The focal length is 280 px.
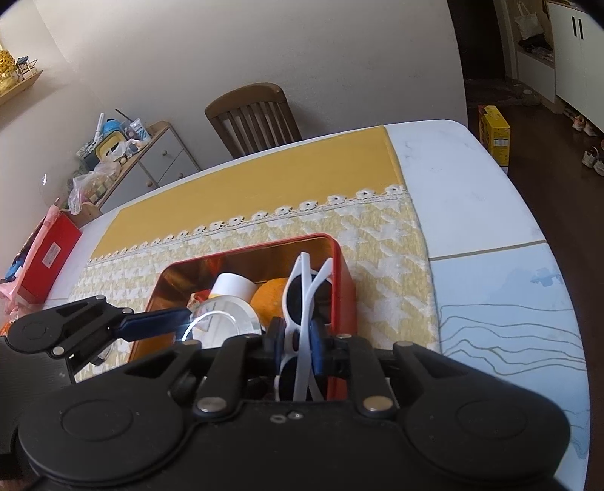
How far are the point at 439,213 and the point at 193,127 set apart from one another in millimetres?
1217

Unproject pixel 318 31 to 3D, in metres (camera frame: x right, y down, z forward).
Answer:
(0.079, -0.827, 0.776)

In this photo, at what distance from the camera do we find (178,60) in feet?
2.881

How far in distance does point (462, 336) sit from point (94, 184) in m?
1.061

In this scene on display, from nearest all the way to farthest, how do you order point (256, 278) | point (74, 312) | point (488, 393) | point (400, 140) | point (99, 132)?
point (488, 393)
point (74, 312)
point (256, 278)
point (400, 140)
point (99, 132)

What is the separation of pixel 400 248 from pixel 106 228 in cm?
72.5

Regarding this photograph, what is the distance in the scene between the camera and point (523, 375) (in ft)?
0.461

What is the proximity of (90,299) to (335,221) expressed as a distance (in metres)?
0.250

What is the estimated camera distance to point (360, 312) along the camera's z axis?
8.97 inches

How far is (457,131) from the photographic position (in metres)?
0.336

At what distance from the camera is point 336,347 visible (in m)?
0.098

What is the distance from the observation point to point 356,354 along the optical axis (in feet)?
0.275

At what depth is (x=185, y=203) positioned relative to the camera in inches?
19.21

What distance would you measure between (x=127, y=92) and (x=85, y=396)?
1.438 m

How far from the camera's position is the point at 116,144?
96.0 cm

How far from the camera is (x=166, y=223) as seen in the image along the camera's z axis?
0.471 metres

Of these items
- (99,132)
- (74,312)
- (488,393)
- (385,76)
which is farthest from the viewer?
(99,132)

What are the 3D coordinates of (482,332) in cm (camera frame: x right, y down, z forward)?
(14.3, 5.7, 17.6)

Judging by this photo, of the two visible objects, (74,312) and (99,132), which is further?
(99,132)

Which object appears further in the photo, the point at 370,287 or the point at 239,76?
the point at 239,76

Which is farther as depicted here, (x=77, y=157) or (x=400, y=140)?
(x=77, y=157)

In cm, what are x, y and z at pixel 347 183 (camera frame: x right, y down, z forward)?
(6.3, -9.4, 34.1)

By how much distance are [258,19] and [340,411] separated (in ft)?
3.807
